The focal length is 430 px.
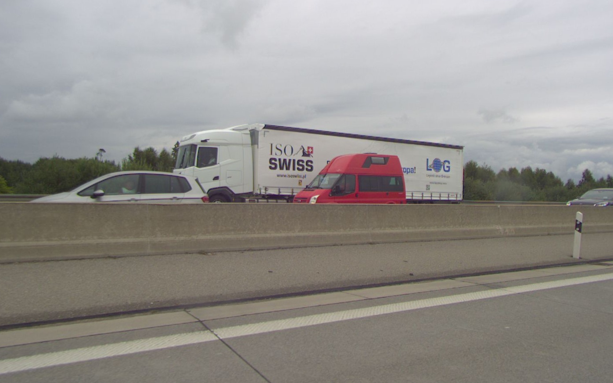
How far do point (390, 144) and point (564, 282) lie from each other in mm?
16165

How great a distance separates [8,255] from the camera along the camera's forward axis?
20.6ft

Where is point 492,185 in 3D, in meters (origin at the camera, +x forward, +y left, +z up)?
(73.25, -30.78, 0.92)

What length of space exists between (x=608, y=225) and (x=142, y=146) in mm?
61747

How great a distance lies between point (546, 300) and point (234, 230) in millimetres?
5250

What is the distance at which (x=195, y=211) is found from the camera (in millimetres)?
7943

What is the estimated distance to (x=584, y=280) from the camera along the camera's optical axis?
7.80 meters

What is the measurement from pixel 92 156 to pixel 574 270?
45564 millimetres

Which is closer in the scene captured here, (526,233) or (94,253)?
(94,253)

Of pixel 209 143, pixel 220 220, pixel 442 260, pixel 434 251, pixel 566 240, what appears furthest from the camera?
pixel 209 143

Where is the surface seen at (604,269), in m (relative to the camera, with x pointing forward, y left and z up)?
(9.11, -6.06, -1.52)

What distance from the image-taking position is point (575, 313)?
5.62 meters

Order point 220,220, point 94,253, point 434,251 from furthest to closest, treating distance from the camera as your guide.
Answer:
point 434,251
point 220,220
point 94,253

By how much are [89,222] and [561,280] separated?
8.17 m

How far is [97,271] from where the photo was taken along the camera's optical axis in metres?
6.23

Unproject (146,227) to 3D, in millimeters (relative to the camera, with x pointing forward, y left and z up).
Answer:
(7476, 2815, -607)

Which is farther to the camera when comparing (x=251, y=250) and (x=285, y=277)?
(x=251, y=250)

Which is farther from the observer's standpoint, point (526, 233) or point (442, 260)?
point (526, 233)

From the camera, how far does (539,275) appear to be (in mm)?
8123

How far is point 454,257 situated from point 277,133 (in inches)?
478

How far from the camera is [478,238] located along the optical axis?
11645 millimetres

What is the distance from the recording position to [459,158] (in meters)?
26.4

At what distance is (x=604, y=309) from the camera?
5.93 m
